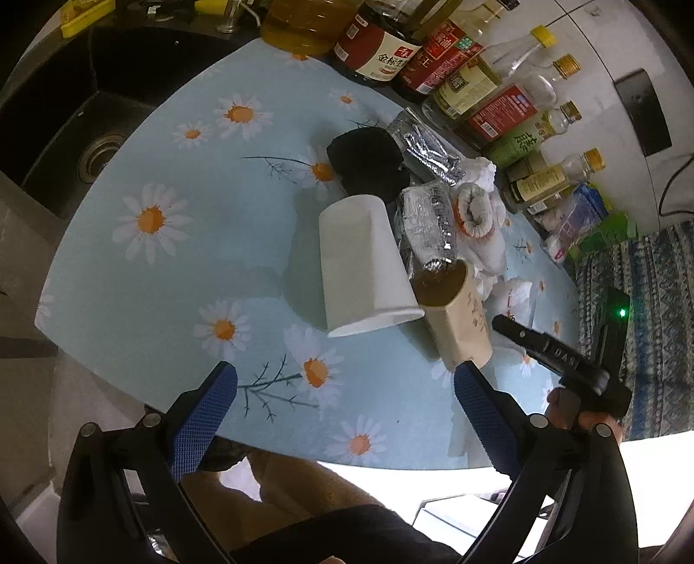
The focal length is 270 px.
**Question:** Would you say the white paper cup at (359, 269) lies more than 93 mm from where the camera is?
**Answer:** Yes.

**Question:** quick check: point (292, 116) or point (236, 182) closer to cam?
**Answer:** Point (236, 182).

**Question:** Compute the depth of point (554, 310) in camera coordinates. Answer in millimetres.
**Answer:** 416 mm.

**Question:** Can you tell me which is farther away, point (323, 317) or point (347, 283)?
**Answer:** Point (323, 317).

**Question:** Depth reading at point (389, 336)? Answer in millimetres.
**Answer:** 232 mm.

